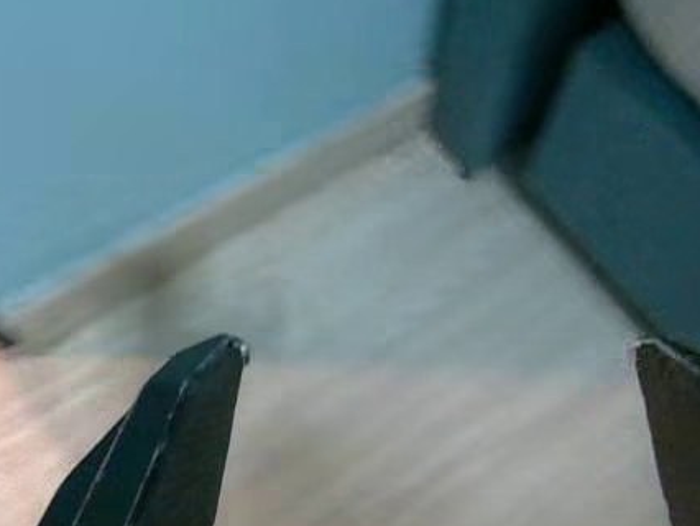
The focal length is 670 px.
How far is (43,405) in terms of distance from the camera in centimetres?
57.7

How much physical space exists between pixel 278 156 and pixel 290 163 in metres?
0.018

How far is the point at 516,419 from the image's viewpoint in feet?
1.914

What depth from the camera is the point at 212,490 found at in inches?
3.73

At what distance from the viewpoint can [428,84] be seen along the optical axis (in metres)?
0.652

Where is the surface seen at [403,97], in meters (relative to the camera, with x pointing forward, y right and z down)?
(0.650, 0.052, -0.160)

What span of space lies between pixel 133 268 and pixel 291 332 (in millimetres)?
149

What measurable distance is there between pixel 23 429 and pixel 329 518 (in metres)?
0.259

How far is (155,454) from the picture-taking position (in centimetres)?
7.8

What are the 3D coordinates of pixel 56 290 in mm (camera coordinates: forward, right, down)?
(565, -238, 22)

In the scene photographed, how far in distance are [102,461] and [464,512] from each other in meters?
0.512

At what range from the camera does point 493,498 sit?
1.797 ft

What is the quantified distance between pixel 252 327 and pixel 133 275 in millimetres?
113

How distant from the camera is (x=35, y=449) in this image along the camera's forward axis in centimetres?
55.9

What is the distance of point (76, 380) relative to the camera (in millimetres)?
588

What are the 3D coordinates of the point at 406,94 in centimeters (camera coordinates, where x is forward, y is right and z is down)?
(65.0, 5.6, -16.4)

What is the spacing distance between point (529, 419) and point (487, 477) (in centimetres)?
6.5

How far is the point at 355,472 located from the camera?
556mm
